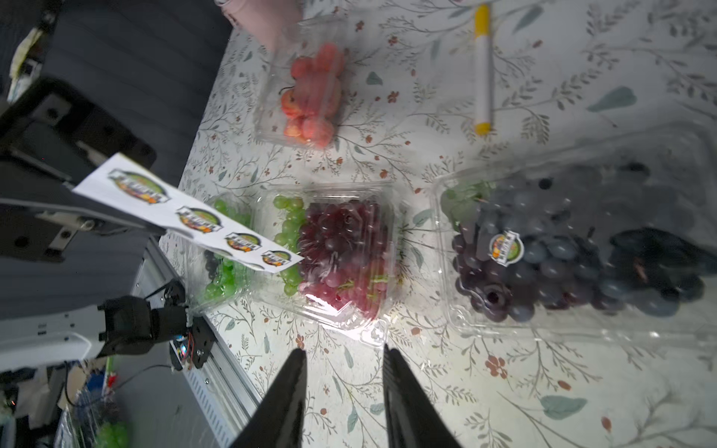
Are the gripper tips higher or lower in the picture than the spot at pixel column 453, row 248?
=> lower
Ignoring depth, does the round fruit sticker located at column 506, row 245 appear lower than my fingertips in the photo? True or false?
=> false
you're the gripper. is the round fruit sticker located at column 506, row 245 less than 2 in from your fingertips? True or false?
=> false
